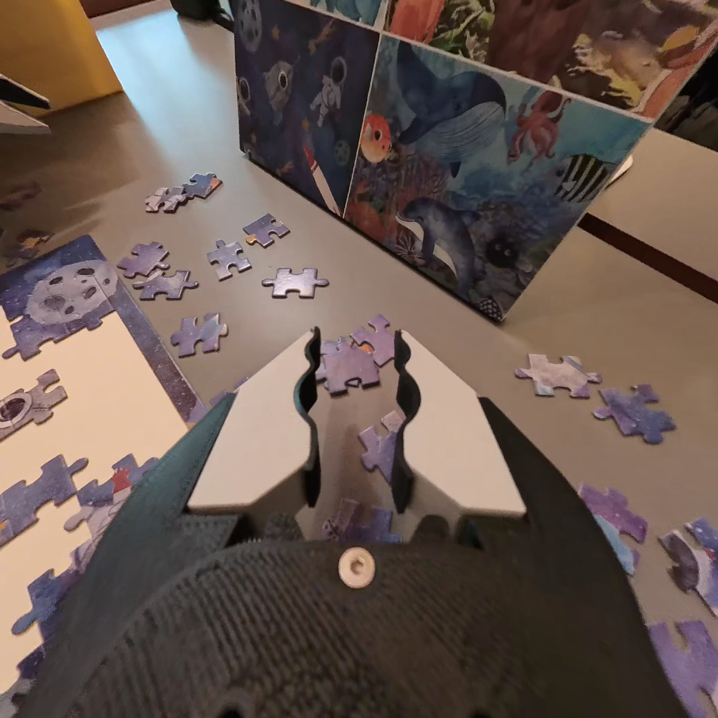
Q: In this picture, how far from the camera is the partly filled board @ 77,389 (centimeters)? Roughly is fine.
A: Close to 19 centimeters.
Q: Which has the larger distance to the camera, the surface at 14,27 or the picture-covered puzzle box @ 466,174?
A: It's the surface at 14,27.
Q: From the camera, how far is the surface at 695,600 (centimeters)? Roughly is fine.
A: Somewhere near 14 centimeters.
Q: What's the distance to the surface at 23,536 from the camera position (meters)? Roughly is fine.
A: About 0.16 meters.
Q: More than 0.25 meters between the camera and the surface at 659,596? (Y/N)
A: N
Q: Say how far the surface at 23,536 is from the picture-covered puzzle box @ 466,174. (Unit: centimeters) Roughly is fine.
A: Straight line: 31 centimeters.
